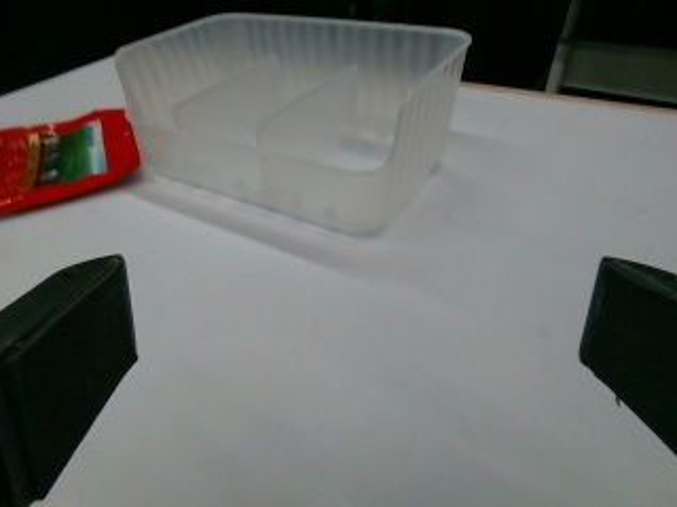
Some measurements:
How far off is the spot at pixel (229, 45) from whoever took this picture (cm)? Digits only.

40.5

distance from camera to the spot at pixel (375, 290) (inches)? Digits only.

10.1

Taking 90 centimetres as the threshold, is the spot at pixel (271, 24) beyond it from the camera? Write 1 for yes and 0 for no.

0

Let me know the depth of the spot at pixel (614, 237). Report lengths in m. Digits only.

0.287

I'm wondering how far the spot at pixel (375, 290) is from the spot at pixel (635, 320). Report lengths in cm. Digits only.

18.0

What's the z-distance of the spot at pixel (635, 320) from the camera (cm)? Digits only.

7.9

